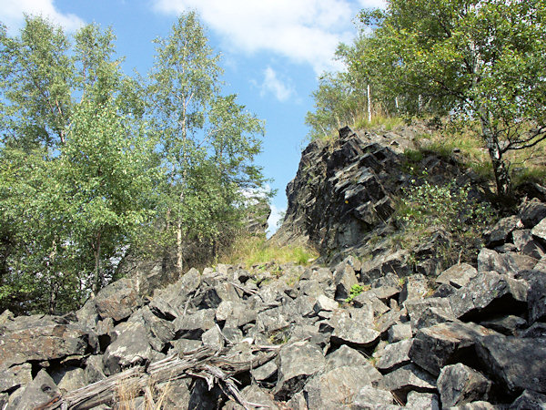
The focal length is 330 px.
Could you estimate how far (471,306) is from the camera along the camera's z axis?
5332 mm

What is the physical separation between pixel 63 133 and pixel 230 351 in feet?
65.4

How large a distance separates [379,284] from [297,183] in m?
13.4

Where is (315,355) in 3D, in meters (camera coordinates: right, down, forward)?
(0.81, 2.90, 6.44)

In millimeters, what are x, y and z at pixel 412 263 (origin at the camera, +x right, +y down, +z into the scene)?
(3599, 1512, 8625)

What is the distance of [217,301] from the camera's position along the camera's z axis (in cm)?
1036

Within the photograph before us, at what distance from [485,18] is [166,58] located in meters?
17.7

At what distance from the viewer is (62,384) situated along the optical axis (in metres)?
7.86

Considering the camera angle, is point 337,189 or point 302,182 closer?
point 337,189

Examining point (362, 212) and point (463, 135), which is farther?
point (463, 135)

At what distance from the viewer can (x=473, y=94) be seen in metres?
9.32

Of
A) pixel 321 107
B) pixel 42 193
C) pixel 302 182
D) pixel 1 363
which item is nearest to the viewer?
pixel 1 363

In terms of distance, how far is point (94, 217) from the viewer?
13.5m

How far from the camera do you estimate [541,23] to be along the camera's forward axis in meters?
9.25

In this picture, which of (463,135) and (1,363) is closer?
(1,363)

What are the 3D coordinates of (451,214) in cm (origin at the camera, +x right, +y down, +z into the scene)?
(471, 25, 881)

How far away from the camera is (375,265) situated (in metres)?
9.36

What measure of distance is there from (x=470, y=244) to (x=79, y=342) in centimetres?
1000

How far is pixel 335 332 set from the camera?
6668 mm

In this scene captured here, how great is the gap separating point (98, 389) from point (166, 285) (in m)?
12.4

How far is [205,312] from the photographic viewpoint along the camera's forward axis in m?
9.34

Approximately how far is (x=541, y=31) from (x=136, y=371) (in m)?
13.1

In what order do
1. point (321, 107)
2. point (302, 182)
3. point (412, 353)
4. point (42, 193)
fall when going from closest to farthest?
point (412, 353), point (42, 193), point (302, 182), point (321, 107)
